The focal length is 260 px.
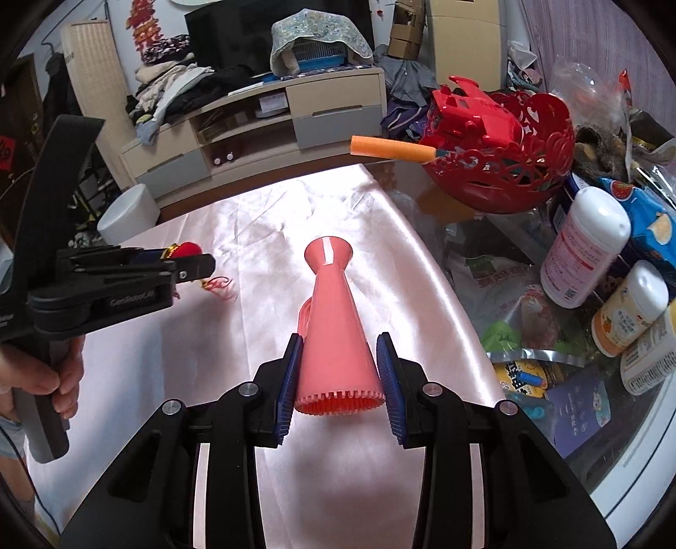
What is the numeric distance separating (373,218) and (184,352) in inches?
8.87

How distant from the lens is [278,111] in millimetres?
1123

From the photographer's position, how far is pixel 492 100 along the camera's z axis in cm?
23.8

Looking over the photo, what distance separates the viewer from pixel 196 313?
22.6cm

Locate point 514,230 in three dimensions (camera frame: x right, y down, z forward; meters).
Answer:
(0.324, -0.087, 0.391)

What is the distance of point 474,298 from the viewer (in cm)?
32.5

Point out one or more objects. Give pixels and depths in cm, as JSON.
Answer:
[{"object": "red toy", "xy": [472, 113], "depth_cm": 22.5}, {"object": "orange foam tube", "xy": [392, 150], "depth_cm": 24.2}, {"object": "pink plastic horn", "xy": [333, 312], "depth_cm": 11.3}, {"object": "red lattice basket", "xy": [507, 194], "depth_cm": 20.9}, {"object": "ornament", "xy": [190, 247], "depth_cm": 17.6}]

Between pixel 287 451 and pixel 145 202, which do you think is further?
pixel 145 202

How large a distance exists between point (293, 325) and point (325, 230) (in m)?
0.113

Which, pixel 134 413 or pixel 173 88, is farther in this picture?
pixel 173 88

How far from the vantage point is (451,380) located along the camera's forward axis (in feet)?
0.479

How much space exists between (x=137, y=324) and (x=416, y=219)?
0.371 meters

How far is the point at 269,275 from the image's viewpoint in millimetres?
244

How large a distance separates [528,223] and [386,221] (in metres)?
0.339

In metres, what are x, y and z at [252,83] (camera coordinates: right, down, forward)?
(-0.470, -1.074, 1.086)

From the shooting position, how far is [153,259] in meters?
0.167

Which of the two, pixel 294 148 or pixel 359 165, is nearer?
pixel 359 165

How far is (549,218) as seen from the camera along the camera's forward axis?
0.823ft
